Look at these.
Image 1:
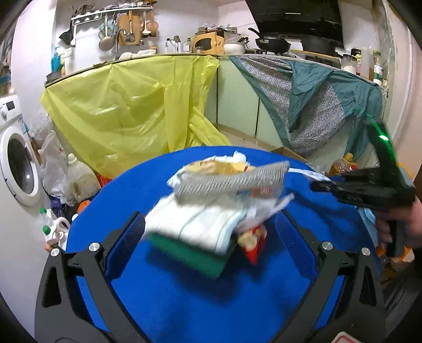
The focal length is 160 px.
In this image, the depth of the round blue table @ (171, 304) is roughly 13.0 cm.
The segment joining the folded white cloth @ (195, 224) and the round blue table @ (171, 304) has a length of 10.7 cm.
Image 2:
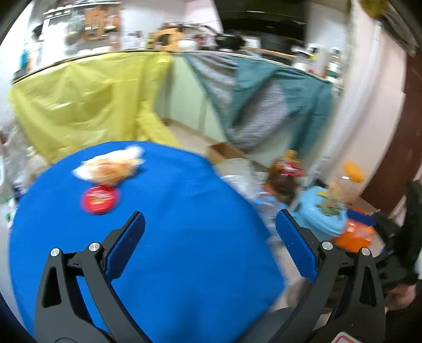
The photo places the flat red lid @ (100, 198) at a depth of 24.9 cm.
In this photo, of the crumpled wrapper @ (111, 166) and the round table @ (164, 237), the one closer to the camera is the round table.
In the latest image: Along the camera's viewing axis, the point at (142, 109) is 117.3 cm out.
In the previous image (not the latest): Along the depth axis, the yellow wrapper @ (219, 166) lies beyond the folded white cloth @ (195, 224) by 14.3 cm.
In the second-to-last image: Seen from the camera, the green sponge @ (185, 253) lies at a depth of 12.0 cm.
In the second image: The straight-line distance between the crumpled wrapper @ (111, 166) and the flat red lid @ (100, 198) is 6.9 cm.
